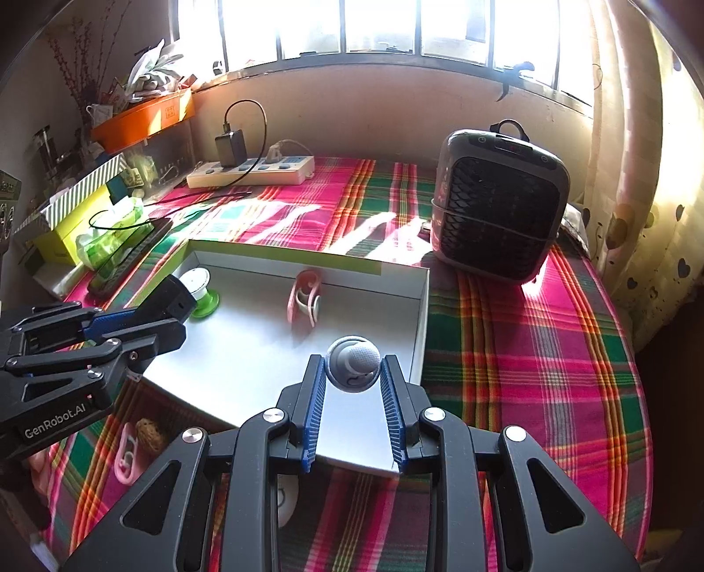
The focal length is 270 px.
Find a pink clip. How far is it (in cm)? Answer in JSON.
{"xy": [304, 298], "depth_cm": 21.0}
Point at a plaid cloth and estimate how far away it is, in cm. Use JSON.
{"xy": [539, 356], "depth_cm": 18.0}
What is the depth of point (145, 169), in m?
0.411
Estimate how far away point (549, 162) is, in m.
0.146
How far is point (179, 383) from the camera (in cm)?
17.1
